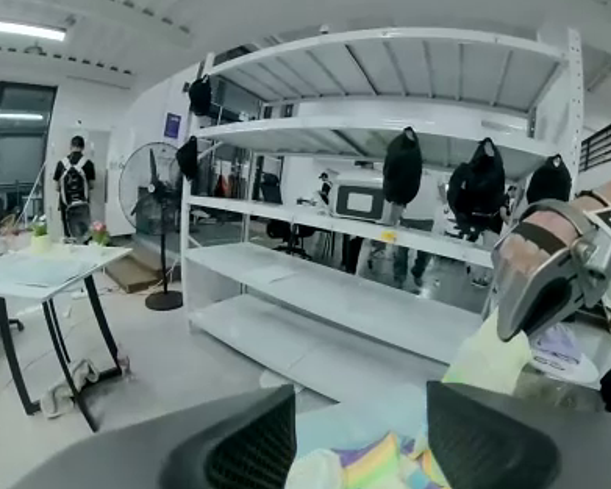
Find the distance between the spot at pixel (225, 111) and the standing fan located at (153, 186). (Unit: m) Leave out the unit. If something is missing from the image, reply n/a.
4.242
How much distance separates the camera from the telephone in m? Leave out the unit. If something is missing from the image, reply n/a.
n/a
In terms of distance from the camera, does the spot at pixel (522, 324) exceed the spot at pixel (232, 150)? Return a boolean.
false
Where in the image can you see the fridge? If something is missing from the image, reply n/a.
n/a
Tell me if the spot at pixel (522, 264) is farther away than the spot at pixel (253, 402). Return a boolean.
true
